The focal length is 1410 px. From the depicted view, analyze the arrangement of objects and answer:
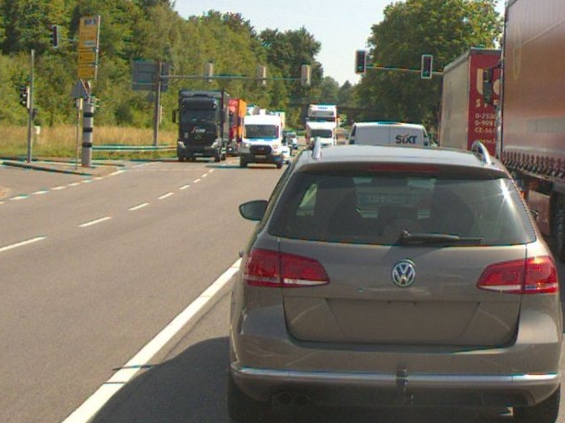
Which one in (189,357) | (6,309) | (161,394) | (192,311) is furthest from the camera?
(6,309)

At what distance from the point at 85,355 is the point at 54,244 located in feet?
37.1

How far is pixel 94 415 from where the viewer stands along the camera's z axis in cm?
785

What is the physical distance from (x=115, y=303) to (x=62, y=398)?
15.9ft

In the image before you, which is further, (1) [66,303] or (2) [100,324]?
(1) [66,303]

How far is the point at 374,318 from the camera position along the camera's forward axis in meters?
6.62

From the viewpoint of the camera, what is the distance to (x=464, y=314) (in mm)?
6526

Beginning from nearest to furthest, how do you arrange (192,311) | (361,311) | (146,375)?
(361,311) < (146,375) < (192,311)

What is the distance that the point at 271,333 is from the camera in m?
6.67

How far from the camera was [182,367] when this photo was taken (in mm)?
9380

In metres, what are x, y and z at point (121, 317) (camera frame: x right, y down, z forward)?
(-1.36, 0.85, 12.29)

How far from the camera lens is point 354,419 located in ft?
23.7

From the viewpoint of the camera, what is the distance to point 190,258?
59.9 feet

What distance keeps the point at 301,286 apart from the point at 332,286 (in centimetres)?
17

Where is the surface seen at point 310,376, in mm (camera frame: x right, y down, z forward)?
(131, 717, 6513)

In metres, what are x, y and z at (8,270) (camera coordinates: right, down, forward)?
(-3.16, 0.64, 16.79)

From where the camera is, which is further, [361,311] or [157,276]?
[157,276]

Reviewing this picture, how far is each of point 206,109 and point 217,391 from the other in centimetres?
7241

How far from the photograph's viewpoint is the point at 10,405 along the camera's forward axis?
828 cm

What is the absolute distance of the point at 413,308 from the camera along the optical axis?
669cm

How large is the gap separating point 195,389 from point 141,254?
1046 cm

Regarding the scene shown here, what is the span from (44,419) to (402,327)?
7.53 feet

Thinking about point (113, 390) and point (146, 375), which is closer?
point (113, 390)
